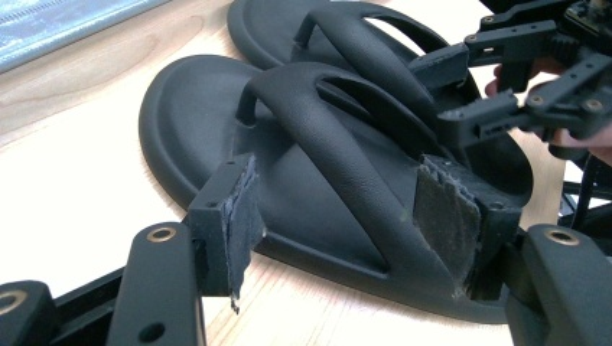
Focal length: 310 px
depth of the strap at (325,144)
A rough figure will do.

0.16 m

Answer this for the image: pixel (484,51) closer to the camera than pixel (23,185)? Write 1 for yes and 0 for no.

0

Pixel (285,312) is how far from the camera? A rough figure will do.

0.17 m

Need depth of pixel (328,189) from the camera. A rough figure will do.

0.19 m

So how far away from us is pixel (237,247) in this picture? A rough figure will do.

0.08 m

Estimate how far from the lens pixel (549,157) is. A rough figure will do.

0.34 m

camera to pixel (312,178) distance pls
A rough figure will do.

0.19 m

